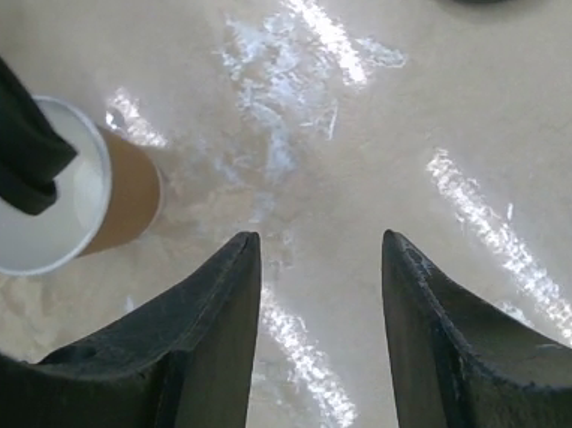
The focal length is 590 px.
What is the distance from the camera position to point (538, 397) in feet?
0.15

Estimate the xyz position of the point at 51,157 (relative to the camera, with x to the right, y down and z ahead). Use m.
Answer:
(-0.086, -0.021, 0.222)

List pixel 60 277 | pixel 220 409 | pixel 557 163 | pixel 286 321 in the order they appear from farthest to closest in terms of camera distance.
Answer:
pixel 60 277
pixel 286 321
pixel 557 163
pixel 220 409

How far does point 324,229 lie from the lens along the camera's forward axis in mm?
352

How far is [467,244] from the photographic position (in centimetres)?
33.2

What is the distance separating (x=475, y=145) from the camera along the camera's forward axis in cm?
33.2

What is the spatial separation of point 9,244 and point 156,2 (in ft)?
0.58

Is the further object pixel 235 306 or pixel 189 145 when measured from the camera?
pixel 189 145

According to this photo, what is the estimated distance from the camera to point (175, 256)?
0.37 m

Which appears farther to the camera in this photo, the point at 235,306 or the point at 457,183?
the point at 457,183

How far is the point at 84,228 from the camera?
386 mm

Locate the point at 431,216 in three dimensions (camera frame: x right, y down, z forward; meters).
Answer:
(0.085, 0.001, 0.337)

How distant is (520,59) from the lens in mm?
327

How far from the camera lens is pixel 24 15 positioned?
1.320ft

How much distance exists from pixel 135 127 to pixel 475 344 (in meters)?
0.34

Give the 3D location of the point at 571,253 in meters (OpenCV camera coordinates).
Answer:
(0.159, 0.022, 0.319)

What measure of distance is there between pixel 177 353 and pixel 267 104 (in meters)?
0.30

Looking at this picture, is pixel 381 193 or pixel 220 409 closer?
pixel 220 409

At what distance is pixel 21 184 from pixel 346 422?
226mm

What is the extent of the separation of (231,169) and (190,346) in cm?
29.0

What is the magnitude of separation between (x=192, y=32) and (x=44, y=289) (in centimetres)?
19.1

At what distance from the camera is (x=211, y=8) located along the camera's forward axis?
37.1cm

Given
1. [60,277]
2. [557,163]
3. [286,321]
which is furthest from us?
[60,277]
